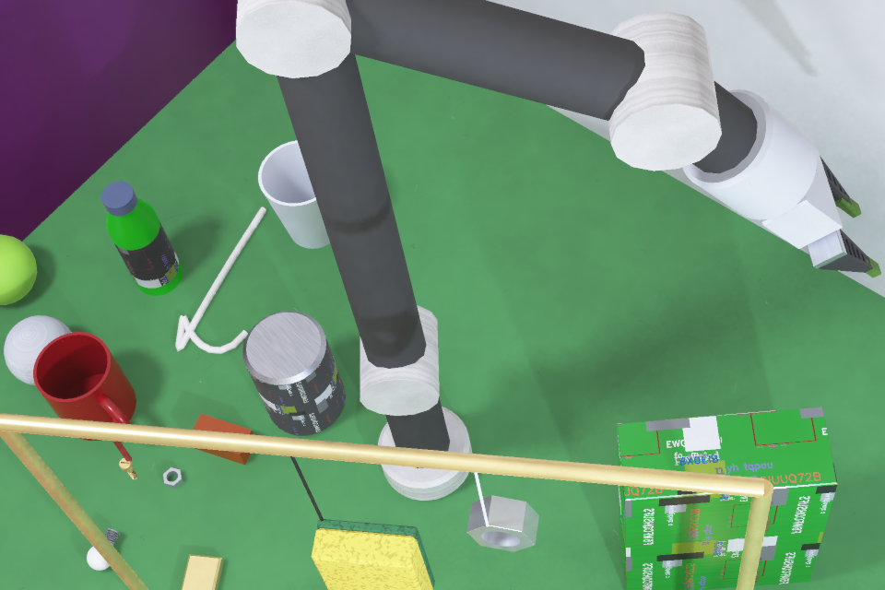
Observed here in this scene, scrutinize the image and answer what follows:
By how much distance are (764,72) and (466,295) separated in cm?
35.9

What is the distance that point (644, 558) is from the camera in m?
1.189

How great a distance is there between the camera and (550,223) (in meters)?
1.463

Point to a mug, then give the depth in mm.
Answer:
(78, 374), 1416 mm

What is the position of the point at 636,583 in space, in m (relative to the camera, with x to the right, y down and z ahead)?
(0.161, 0.239, 1.237)

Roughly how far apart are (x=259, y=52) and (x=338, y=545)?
0.330 meters

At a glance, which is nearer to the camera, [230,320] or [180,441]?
[180,441]

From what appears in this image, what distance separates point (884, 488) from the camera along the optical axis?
1286 millimetres

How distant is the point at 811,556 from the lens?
3.937ft

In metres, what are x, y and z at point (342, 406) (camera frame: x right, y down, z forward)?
(-0.092, 0.102, 1.374)

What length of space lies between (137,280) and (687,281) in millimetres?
530

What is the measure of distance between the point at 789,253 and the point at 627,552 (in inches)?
15.24

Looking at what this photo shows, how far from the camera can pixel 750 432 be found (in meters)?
1.103

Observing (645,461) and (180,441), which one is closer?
(180,441)

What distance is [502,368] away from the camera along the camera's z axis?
1387mm

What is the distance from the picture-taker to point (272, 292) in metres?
1.457

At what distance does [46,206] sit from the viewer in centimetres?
176.1

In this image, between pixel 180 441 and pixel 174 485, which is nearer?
pixel 180 441
